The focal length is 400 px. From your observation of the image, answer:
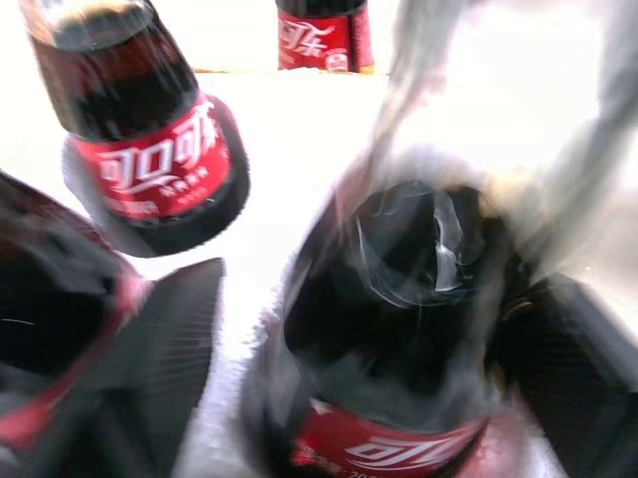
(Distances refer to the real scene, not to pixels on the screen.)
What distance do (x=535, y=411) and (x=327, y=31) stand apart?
0.598 ft

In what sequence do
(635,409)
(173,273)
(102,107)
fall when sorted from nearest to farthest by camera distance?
(635,409) → (173,273) → (102,107)

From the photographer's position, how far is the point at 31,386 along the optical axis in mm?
75

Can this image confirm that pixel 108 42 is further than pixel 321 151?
No

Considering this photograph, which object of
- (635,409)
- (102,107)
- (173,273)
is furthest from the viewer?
(102,107)

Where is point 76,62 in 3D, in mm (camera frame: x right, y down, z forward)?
(-68, -51, 110)

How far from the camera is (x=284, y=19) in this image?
196 mm

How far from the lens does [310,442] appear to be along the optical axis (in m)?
0.074

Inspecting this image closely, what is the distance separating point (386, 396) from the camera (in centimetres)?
6.6

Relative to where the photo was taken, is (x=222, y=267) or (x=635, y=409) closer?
(x=635, y=409)

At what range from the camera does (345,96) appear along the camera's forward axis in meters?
0.160

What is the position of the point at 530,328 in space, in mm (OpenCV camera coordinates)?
(42, 17, 77)

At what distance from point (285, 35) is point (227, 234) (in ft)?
0.387

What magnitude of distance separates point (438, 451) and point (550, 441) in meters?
0.021

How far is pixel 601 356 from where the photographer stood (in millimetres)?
62

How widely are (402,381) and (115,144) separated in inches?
4.33

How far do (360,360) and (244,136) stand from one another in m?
0.118

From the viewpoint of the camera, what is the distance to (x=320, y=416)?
0.226 feet

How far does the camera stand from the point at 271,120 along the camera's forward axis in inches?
6.30

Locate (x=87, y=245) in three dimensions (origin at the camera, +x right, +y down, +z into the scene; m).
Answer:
(-0.049, 0.001, 0.083)

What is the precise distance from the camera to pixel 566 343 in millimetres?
68

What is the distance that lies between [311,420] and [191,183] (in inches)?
3.84

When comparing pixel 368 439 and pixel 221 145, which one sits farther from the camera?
pixel 221 145
